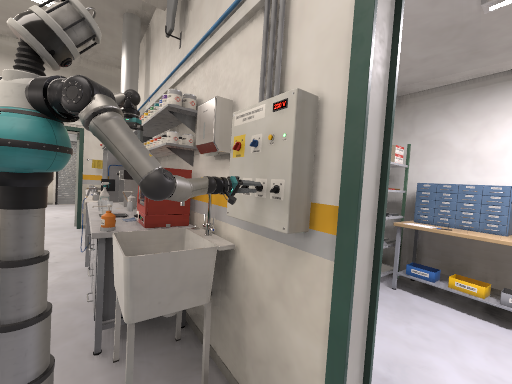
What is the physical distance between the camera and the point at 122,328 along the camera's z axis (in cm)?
190.8

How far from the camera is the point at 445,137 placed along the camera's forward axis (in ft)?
10.32

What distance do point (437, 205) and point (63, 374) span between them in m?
3.84

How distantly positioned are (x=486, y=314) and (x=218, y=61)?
3619mm

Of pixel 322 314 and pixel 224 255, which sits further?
pixel 224 255

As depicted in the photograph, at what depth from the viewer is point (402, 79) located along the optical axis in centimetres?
308.0

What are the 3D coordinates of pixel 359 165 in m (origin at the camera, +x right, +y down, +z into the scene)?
(0.346, -0.089, 0.792)

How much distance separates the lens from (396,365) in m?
1.70

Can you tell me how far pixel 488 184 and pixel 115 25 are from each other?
5704mm

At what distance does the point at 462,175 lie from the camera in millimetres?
2993

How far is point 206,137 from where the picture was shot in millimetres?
1531

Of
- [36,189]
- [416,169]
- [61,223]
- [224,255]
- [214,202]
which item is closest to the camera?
[36,189]

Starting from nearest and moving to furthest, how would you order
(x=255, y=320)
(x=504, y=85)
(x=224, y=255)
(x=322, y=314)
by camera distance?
(x=322, y=314)
(x=255, y=320)
(x=224, y=255)
(x=504, y=85)

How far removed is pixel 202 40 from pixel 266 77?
3.311ft

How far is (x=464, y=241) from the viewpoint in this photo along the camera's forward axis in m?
2.96

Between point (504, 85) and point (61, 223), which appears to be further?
point (61, 223)

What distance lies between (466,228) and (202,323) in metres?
3.00

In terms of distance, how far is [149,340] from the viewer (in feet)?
5.87

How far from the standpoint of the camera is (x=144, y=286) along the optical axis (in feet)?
3.79

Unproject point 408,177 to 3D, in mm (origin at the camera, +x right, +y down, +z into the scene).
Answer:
(2247, -214, 3488)

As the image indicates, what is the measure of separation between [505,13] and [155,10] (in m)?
3.90

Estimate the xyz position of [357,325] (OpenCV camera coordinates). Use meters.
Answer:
(0.383, 0.504, 0.895)

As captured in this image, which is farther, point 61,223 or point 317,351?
point 61,223
